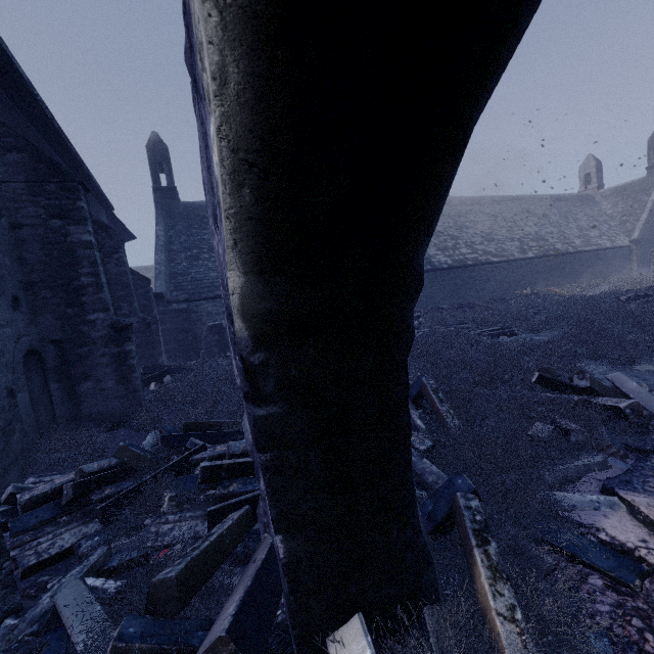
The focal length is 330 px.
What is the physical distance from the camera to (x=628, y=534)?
2.38 m

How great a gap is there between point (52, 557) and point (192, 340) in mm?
12196

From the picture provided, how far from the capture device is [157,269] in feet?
50.4

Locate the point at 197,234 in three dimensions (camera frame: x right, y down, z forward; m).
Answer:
(-7.20, -5.15, 18.22)

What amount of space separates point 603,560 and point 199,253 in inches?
705

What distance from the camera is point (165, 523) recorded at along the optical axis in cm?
326

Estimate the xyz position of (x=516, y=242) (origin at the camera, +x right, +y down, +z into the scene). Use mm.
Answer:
(13940, -6200, 24047)

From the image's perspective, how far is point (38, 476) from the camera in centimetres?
473

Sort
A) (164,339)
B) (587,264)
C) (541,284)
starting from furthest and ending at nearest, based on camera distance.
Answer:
(587,264) → (541,284) → (164,339)

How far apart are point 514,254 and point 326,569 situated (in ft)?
83.4

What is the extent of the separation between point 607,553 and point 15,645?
4.06 m

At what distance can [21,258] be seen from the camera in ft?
20.0

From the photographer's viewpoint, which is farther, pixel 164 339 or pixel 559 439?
pixel 164 339

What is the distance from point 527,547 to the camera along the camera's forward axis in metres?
2.33

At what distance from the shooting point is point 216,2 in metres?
0.70

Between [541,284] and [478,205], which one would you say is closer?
[541,284]

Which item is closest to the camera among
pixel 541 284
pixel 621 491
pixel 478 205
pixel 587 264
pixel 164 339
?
pixel 621 491

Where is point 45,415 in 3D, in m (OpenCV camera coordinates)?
(-5.17, 1.62, 6.00)

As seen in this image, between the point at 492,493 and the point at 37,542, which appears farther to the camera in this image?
the point at 37,542

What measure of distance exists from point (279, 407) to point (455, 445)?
2.61 metres

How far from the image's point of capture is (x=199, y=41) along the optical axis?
3.61 feet

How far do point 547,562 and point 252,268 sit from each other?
278cm

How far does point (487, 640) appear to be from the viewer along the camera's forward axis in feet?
5.38
